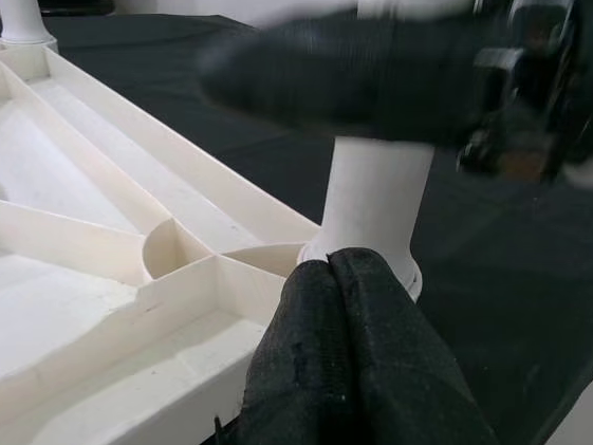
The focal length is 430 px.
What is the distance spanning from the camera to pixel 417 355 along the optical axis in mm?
61

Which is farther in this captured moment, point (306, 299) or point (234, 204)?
point (234, 204)

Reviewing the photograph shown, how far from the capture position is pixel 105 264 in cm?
20.3

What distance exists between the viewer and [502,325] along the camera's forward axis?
215 mm

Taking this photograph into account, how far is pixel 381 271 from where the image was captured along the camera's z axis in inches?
3.20

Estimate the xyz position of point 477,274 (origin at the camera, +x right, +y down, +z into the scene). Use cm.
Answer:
(10.5, 3.0, 24.7)

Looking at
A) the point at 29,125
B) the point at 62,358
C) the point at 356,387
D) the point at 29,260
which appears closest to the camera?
the point at 356,387

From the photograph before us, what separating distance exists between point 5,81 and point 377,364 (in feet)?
1.428

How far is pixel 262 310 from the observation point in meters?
0.179

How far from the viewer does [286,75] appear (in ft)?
0.350

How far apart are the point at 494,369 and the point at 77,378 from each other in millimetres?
171

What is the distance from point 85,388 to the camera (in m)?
0.151

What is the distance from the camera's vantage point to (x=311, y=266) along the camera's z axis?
0.088 meters

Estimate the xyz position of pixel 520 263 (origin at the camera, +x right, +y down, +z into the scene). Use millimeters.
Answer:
(138, 26, 260)

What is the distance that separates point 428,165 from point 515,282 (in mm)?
129

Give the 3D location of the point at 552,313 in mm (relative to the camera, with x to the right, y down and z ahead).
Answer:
(139, 49, 227)

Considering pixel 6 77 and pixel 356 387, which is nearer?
pixel 356 387

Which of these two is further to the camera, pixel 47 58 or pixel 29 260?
pixel 47 58

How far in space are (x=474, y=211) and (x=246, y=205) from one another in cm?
16.8

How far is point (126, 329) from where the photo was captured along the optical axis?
16.1cm

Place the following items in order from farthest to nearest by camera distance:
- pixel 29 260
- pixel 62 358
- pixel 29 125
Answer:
pixel 29 125, pixel 29 260, pixel 62 358

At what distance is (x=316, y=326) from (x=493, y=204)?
0.949 ft
